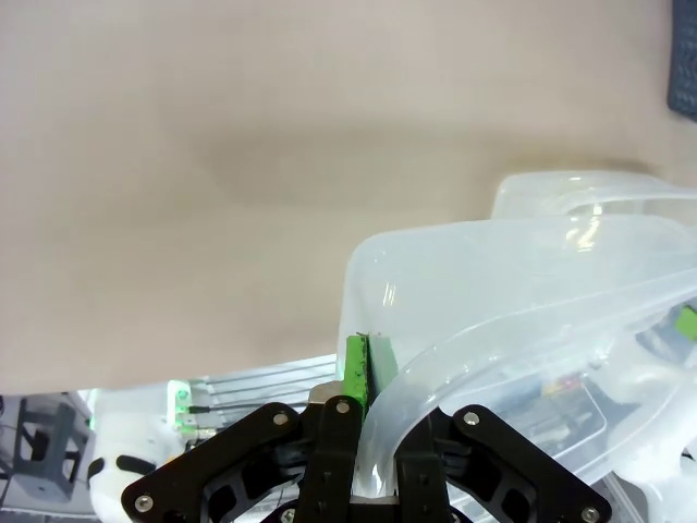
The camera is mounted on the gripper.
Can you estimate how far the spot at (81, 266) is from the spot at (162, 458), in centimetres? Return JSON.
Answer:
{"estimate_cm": 31.3}
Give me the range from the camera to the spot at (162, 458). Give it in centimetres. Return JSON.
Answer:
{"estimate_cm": 46.7}
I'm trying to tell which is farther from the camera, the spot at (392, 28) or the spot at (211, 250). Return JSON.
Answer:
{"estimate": "spot at (211, 250)"}
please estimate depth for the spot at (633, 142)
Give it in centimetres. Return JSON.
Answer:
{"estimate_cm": 38.1}
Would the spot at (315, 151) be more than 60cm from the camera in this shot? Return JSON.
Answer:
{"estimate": false}
